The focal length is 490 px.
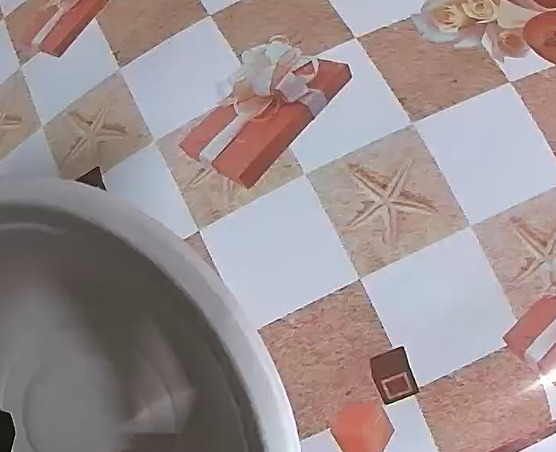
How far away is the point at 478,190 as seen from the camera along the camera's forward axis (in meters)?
0.244

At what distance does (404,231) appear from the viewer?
0.811ft

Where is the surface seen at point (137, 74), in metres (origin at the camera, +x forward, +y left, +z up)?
(0.290, 0.085, 0.099)

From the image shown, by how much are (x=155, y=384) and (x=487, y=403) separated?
0.578ft

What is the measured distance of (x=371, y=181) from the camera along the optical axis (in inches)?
10.03

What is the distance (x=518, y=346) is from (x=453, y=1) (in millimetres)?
202

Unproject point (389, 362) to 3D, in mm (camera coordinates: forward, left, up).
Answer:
(236, -57, -67)

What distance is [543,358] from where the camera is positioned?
0.721 ft

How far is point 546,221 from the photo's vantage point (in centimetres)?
23.4

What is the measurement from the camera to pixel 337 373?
24.0cm

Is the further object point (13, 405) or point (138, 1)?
point (138, 1)

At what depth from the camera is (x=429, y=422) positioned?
225 mm

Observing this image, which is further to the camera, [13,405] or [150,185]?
[150,185]

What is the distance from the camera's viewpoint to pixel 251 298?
0.255m

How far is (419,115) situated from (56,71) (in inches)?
9.21

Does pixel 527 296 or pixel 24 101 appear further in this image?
pixel 24 101

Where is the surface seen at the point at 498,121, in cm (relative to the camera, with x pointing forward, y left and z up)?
(24.8, -11.9, 6.3)

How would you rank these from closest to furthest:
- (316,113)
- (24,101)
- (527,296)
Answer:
(527,296)
(316,113)
(24,101)

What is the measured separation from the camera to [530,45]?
0.252 metres

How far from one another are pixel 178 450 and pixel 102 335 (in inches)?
1.52

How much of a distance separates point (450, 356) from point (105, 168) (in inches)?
8.72

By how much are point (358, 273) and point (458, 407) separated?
8.6 centimetres

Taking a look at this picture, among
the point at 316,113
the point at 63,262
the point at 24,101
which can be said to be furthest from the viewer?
the point at 24,101
